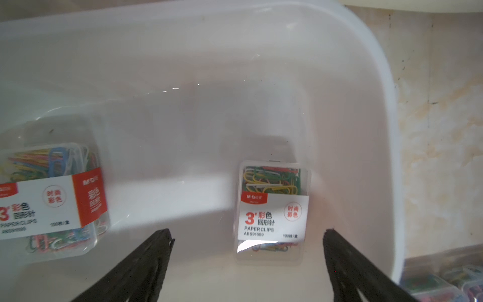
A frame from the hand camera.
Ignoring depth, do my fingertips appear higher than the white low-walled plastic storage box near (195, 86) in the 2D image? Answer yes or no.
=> No.
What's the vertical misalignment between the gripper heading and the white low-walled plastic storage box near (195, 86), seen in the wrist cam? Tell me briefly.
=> The white low-walled plastic storage box is 6.8 centimeters up.
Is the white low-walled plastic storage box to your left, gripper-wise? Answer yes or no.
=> Yes
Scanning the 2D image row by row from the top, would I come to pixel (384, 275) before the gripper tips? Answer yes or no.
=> No.
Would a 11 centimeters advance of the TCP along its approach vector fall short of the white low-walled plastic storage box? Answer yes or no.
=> No
